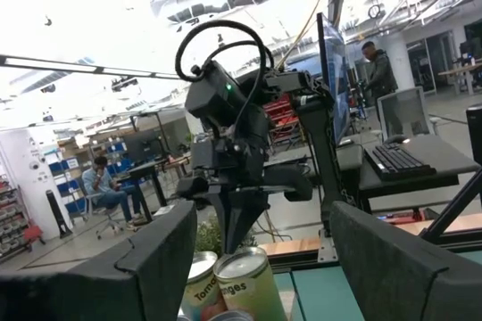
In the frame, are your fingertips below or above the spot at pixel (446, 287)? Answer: The fingertips appear above the spot at pixel (446, 287) in the frame.
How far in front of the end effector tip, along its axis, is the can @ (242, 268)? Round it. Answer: 18 cm ahead.
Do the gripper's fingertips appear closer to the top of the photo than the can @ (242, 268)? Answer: Yes.
